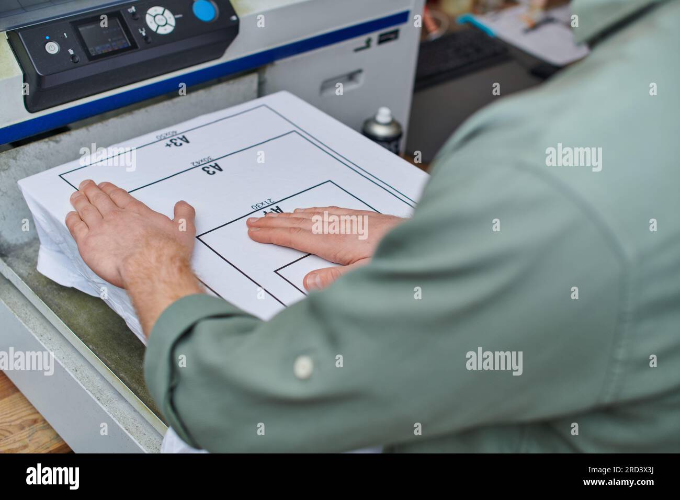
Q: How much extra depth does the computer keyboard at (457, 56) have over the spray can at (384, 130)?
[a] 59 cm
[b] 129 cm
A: a
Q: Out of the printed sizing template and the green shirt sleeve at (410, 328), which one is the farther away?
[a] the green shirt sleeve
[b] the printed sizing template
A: b
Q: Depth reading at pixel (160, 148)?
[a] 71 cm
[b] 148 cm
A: b
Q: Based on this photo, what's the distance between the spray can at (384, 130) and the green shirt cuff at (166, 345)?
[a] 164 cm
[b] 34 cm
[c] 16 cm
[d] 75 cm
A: d
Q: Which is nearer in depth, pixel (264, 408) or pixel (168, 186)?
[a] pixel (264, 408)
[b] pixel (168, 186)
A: a
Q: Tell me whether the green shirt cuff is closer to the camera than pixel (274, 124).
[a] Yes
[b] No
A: a
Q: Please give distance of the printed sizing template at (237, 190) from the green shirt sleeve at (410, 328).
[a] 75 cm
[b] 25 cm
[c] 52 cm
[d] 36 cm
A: c
